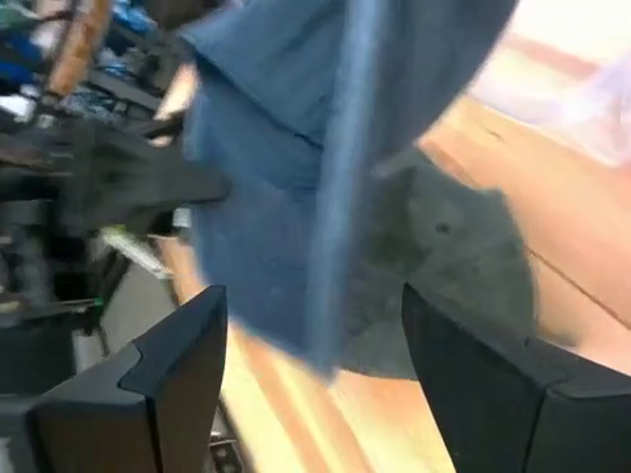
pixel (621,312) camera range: 29 cm
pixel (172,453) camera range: 6 cm
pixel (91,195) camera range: 21 cm
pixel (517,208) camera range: 34 cm
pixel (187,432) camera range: 7 cm
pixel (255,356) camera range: 50 cm
